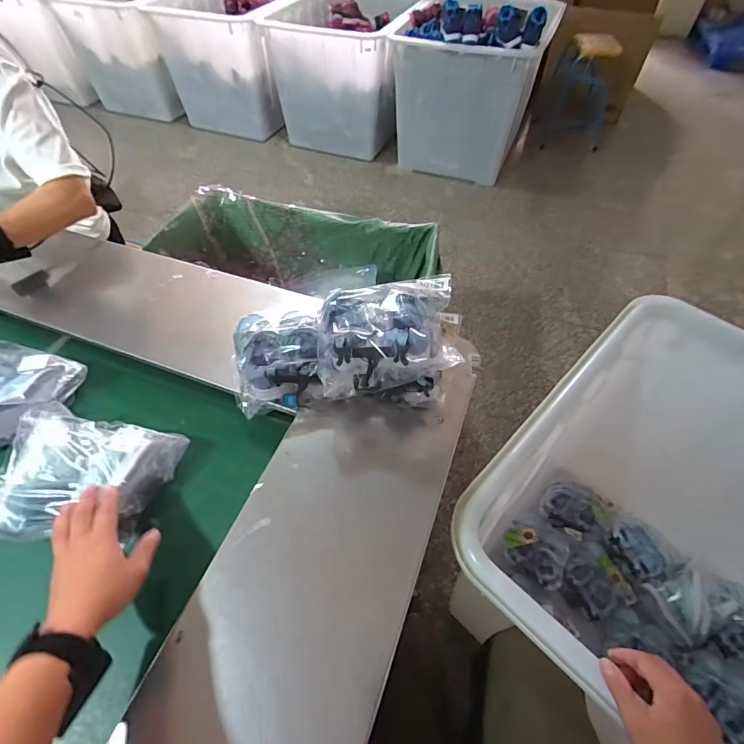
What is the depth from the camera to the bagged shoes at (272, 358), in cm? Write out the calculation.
Opposite edges: (263, 311), (262, 414)
Actual span across the line of sight ≈ 16.8 cm
Span in the image = √((263 - 262)² + (414 - 311)²) = 103 px
Focal length ≈ 420 px
Distance = focal length × actual span / span in the image = 420 × 16.8 / 103 = 68.5 cm
